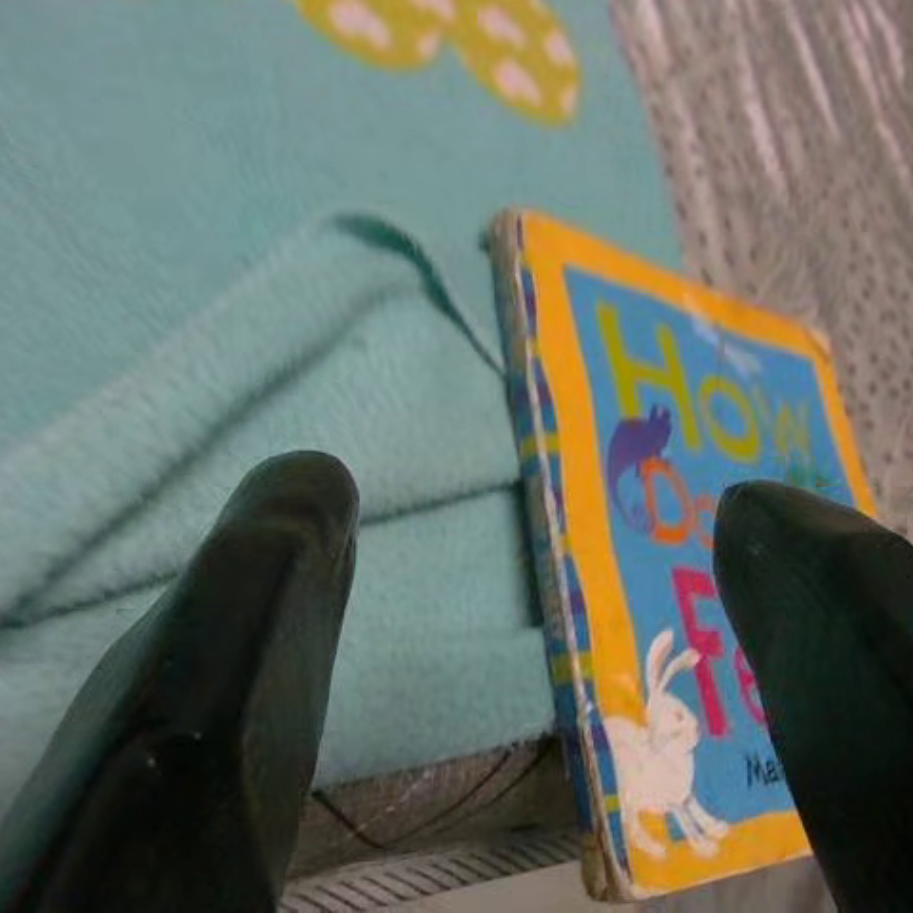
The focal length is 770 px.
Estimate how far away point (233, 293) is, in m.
0.165
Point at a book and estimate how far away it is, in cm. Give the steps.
Pixel: (660, 390)
Endpoints: (665, 270), (752, 868)
Size in the image = sqrt((752 - 665)**2 + (868 - 270)**2) = 604 px
Actual size ~ 18.4 cm
Depth = focal length * actual size / size in the image = 770 * 18.4 / 604 = 23.5 cm
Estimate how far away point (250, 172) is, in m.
0.191
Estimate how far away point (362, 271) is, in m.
0.189
